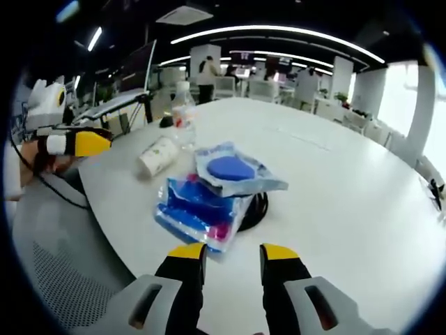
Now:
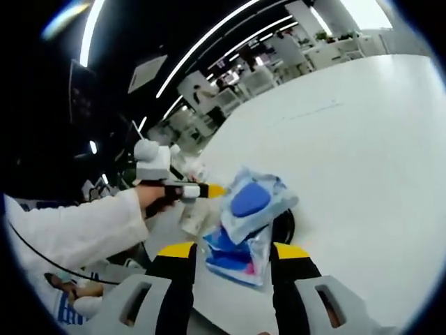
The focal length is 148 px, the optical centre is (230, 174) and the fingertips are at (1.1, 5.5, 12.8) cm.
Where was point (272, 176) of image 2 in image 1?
[257, 162]
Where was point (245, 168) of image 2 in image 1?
[231, 143]
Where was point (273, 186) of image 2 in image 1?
[257, 169]
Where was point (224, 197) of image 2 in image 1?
[199, 155]
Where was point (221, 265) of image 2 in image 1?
[177, 218]
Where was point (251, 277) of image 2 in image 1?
[215, 242]
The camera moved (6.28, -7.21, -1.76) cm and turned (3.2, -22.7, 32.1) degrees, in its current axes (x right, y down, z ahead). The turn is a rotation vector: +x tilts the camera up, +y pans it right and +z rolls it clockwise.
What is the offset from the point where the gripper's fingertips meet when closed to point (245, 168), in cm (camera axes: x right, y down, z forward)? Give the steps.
In image 1: (231, 143)
Lens distortion: small
With the camera's turn undone = (231, 143) rotated by (-3.2, 22.7, -32.1) degrees = (273, 137)
Shift in y = 137 - 168 = -31 px
Pixels from centre = 137 - 174 = -37 px
Depth = (focal length · move down - pixels from centre · move ahead) / shift = (148 · (-7.21) - (-37) · (-1.76)) / (-31) = (-1067.08 - 65.12) / (-31) = -1132.2 / (-31) = 36.5 cm
Right of the camera = (x - centre x) · depth / focal length = (245 - 230) · 36.5 / 148 = 3.7 cm
Down from the camera = (y - centre y) · depth / focal length = (168 - 174) · 36.5 / 148 = -1.5 cm
From the fingertips = (right, down, depth) - fingertips = (3.7, -1.5, 36.5) - (1.1, 5.5, 12.8) = (2.6, -7.0, 23.7) cm
Would the fingertips close on that exact spot? no
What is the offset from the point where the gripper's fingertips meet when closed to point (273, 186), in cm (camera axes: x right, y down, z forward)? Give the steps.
In image 1: (257, 169)
Lens distortion: small
With the camera's turn undone = (257, 169) rotated by (-3.2, 22.7, -32.1) degrees = (316, 143)
Shift in x = 316 - 273 = 43 px
Pixels from centre = 316 - 230 = 86 px
Depth = (focal length · move right - pixels from centre · move ahead) / shift = (148 · 6.28 - 86 · (-1.76)) / 43 = (929.44 - (-151.36)) / 43 = 1080.8 / 43 = 25.1 cm
Right of the camera ≈ 7.6 cm
Down from the camera ≈ 2.2 cm
From the fingertips = (right, down, depth) - fingertips = (7.6, 2.2, 25.1) - (1.1, 5.5, 12.8) = (6.5, -3.3, 12.3) cm
Would the fingertips close on that exact spot? no
